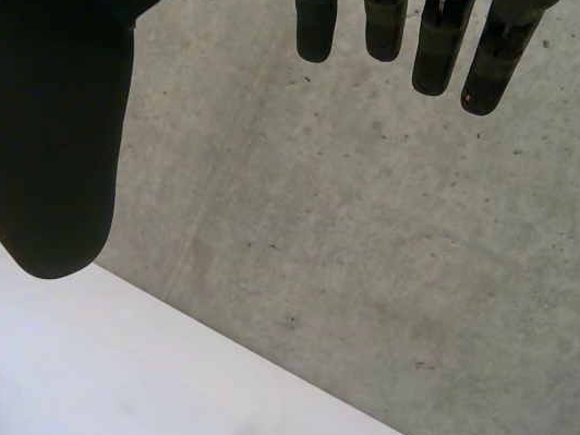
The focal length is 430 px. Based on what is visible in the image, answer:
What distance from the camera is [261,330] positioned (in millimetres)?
692

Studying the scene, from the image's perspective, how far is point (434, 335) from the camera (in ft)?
2.071

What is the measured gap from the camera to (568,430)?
0.596 m

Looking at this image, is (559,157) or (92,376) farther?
(559,157)

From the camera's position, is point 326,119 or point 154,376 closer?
point 154,376

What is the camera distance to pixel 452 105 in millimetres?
608

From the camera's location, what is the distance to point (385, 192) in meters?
0.637

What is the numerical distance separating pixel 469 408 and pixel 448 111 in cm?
43.4

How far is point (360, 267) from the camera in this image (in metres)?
0.651

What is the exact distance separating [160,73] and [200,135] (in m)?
0.126

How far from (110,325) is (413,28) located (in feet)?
1.962

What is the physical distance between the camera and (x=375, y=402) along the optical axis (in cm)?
65.5

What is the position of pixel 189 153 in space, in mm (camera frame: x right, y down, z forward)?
(-165, -105, 706)

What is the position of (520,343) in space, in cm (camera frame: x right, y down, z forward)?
(33.0, 18.1, 60.5)

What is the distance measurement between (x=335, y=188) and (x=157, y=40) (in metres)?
0.385

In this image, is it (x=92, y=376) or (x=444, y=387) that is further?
(x=444, y=387)

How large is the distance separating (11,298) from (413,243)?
550 mm

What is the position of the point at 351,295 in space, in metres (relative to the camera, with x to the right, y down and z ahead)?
(0.094, 0.120, 0.656)

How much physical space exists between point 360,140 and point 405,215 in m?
0.130

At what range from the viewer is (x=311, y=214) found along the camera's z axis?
66.4 cm

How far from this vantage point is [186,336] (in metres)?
0.651

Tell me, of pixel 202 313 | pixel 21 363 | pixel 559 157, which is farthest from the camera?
pixel 202 313

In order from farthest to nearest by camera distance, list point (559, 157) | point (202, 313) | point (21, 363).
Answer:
point (202, 313), point (559, 157), point (21, 363)
